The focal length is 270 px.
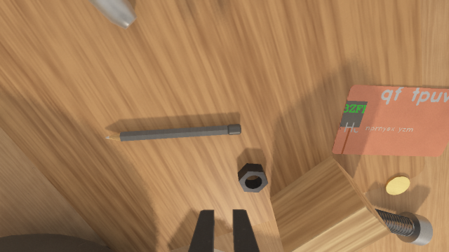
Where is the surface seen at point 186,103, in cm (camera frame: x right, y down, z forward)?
(-2.5, -1.5, 17.9)

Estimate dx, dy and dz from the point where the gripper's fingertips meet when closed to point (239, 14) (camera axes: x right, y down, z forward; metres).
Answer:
(0.009, -0.110, 0.013)

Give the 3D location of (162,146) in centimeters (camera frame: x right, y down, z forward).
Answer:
(-4.4, 1.4, 19.3)

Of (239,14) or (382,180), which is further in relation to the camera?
(382,180)

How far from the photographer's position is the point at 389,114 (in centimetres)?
18.8

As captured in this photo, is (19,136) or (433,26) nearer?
(433,26)

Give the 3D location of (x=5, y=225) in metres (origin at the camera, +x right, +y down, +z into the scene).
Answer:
(-0.180, 0.082, 0.223)

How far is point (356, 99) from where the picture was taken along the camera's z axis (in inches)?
7.14

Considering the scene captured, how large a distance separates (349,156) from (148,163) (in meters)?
0.151

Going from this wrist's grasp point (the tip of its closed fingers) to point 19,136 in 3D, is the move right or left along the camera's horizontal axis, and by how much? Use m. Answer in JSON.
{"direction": "left", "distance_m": 0.139}

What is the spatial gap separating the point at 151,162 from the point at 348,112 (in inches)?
5.69

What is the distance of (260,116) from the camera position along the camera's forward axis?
18.6cm

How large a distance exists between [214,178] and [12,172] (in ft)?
0.485

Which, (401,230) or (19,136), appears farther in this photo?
(401,230)

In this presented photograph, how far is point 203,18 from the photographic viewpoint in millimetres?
154

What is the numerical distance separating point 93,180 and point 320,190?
167 millimetres

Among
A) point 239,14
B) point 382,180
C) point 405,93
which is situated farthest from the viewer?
point 382,180

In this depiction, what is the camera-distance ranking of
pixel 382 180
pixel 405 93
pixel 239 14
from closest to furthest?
pixel 239 14
pixel 405 93
pixel 382 180

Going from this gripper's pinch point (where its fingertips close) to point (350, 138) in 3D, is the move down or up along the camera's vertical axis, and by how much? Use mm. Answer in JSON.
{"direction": "up", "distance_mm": 38}

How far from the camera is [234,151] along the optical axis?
198 millimetres

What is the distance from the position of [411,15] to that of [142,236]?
0.254 m

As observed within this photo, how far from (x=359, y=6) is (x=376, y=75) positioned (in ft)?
0.152

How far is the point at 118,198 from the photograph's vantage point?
0.703 ft

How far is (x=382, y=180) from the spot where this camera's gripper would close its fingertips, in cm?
14.8

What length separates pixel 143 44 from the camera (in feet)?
0.523

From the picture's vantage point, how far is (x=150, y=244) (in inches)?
9.50

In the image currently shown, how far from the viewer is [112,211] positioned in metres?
0.221
